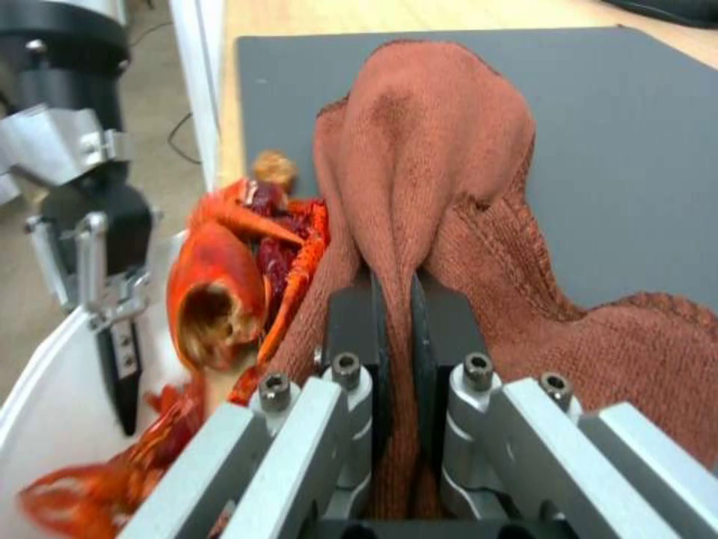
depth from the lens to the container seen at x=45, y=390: 196 millimeters
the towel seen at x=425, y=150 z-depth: 130 millimeters
